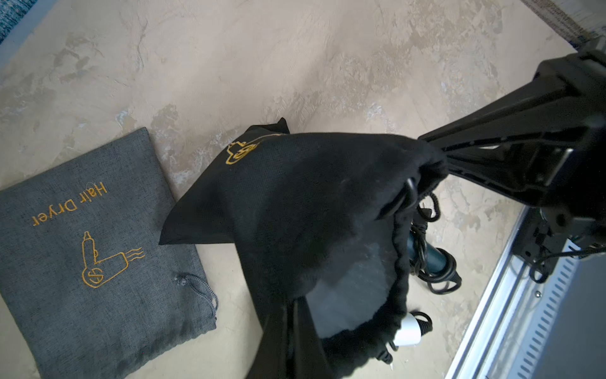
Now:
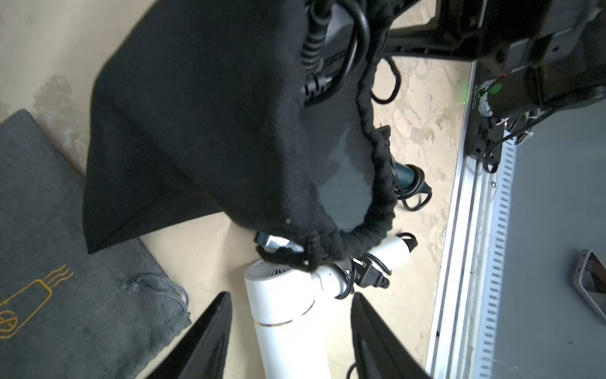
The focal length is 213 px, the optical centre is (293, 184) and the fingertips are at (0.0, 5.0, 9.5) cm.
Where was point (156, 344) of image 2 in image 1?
[186, 334]
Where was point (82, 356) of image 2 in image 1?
[134, 320]
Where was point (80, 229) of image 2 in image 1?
[159, 226]
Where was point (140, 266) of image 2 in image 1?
[191, 267]
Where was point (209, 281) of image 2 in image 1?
[236, 295]
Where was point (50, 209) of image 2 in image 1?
[143, 204]
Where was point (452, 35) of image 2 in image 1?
[516, 178]
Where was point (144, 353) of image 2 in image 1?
[176, 336]
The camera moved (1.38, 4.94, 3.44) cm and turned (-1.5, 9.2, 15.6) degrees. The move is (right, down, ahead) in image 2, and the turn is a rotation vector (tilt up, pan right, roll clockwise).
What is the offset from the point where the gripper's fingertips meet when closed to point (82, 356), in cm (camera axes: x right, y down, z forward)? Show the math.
Same point in image 1: (134, 320)
Lens distortion: small
Corrected for the turn = (134, 320) rotated by (1.5, -9.2, -15.6) degrees = (127, 376)
Shift in x = 127 - 82 = 45 px
Pixels from centre = 127 - 293 = -166 px
Depth = (focal length × move right - pixels from centre × move ahead) / shift = (213 × 1.38 - (-166) × 3.44) / 45 = (293.94 - (-571.04)) / 45 = 864.98 / 45 = 19.2 cm
Right of the camera ≈ -19.0 cm
Down from the camera ≈ 14.7 cm
From the fingertips = (right, down, depth) - fingertips = (-19.0, 14.7, 19.2) - (0.0, 5.0, 9.5) = (-19.0, 9.7, 9.7) cm
Would the fingertips close on that exact spot? no
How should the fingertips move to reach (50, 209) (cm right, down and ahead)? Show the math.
Same point in image 1: (143, 204)
Lens distortion: small
Corrected for the turn = (143, 204) rotated by (1.5, -9.2, -15.6) degrees = (99, 251)
Shift in x = 99 - 50 = 49 px
Pixels from centre = 99 - 293 = -194 px
Depth = (focal length × move right - pixels from centre × move ahead) / shift = (213 × 1.38 - (-194) × 3.44) / 49 = (293.94 - (-667.36)) / 49 = 961.3 / 49 = 19.6 cm
Right of the camera ≈ -22.5 cm
Down from the camera ≈ 2.2 cm
From the fingertips = (right, down, depth) - fingertips = (-22.5, 2.2, 19.6) - (0.0, 5.0, 9.5) = (-22.5, -2.8, 10.1) cm
Would the fingertips close on that exact spot? no
